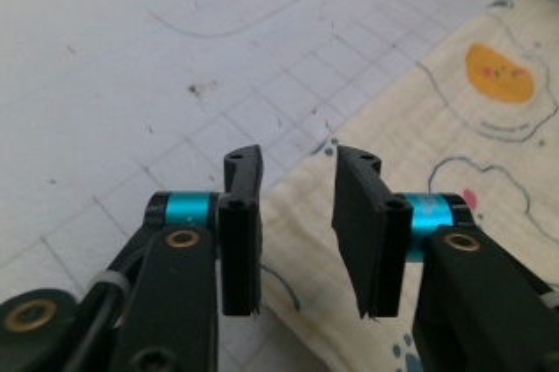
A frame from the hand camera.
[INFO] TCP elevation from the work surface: 27 millimetres
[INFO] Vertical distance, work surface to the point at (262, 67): 0 millimetres
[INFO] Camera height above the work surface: 124 millimetres
